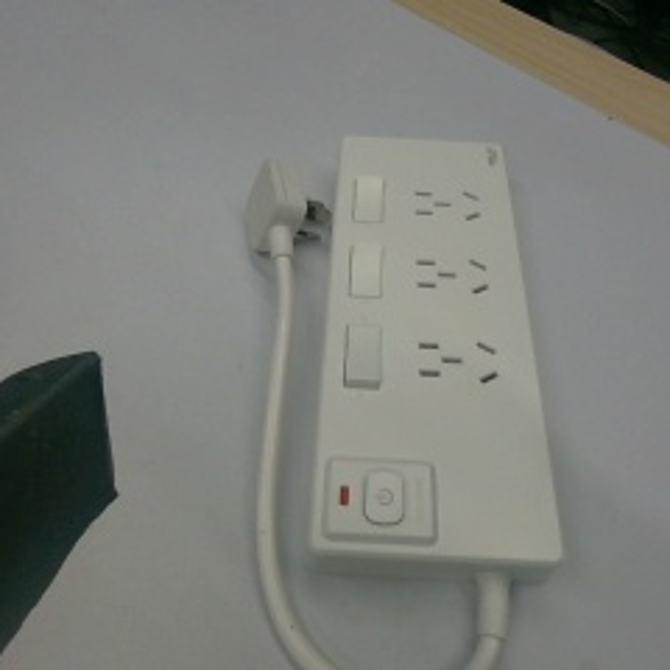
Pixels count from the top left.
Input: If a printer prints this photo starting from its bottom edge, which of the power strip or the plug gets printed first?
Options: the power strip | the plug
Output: the power strip
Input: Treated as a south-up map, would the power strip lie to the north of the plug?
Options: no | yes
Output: yes
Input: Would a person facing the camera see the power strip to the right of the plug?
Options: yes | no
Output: no
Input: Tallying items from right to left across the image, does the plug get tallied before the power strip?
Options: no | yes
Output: no
